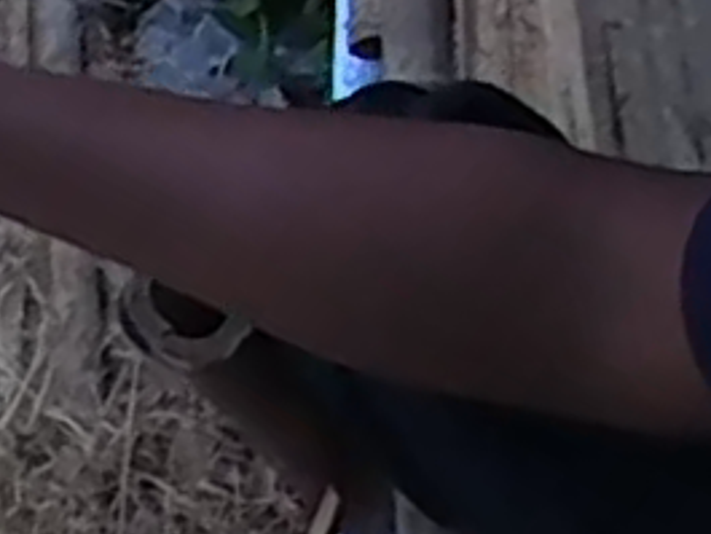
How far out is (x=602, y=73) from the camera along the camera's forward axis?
721 mm

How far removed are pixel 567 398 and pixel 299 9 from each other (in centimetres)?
115.5

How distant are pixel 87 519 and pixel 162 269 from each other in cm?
100.2

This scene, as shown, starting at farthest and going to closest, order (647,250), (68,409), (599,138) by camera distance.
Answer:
(68,409), (599,138), (647,250)

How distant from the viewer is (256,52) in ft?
5.17

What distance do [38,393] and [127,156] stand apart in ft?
3.36

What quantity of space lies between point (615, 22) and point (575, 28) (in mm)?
20

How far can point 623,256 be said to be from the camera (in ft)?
1.39

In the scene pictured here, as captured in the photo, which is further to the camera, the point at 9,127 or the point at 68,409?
the point at 68,409

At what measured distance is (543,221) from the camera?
428 mm

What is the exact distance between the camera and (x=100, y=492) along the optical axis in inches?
55.62

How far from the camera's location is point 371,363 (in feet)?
1.50

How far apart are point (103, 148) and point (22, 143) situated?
2.4cm

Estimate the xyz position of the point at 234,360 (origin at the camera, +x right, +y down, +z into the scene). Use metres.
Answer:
(-0.043, 0.034, 0.538)

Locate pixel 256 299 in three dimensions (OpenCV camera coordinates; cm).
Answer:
(-3.0, 1.0, 45.4)

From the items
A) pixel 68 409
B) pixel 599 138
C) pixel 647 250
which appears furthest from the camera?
pixel 68 409

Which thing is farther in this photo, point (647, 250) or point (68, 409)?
point (68, 409)

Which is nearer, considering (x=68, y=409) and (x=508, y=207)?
(x=508, y=207)

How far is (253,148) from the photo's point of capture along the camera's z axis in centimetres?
44.4

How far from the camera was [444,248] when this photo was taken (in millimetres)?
437

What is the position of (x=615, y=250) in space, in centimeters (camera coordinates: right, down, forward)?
(7.4, -0.5, 42.4)

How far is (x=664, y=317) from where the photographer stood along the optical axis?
422 mm

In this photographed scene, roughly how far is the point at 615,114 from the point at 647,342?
0.31 m
